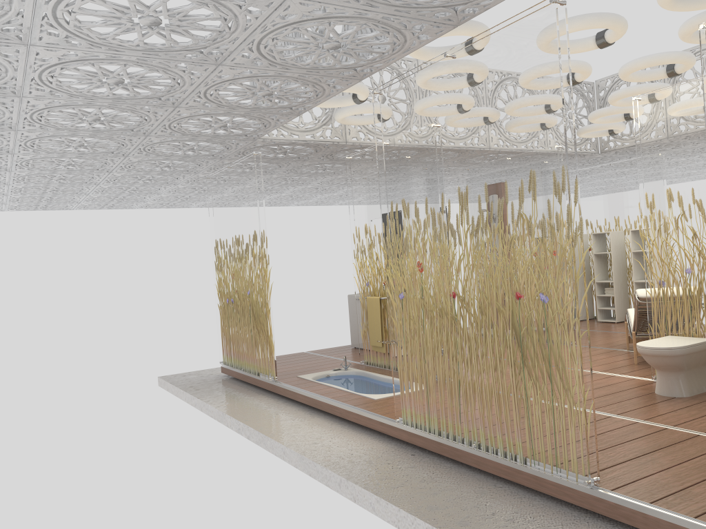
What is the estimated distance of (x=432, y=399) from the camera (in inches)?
171

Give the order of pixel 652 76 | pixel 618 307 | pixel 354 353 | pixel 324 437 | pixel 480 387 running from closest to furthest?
pixel 480 387 → pixel 324 437 → pixel 652 76 → pixel 354 353 → pixel 618 307

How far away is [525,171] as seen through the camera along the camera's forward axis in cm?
345

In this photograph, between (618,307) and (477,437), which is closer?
(477,437)

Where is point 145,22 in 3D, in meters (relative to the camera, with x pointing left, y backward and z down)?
(1.23, -3.63, -1.44)

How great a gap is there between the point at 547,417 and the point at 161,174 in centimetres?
728

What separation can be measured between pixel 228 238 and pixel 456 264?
4.44 m

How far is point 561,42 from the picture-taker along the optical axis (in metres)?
3.27

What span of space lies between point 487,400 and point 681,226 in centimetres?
271

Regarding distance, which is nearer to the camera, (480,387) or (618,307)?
(480,387)

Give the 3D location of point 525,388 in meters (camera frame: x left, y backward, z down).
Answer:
(-1.00, -3.56, 0.72)

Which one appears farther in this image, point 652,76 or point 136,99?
point 652,76

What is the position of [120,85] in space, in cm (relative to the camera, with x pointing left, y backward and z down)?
(182, -479, -140)

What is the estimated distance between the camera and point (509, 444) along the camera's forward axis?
12.2 feet

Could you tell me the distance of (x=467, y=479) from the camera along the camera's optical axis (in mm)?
3945

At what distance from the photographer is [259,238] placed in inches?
273

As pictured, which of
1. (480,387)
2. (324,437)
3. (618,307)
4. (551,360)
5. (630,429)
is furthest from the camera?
(618,307)

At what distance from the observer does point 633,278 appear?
9.46m

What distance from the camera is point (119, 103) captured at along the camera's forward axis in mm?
5273

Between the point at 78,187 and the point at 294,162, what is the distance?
3.66 meters

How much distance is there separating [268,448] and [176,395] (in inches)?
122

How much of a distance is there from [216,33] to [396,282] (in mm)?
2133

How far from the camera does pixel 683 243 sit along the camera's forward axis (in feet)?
17.3
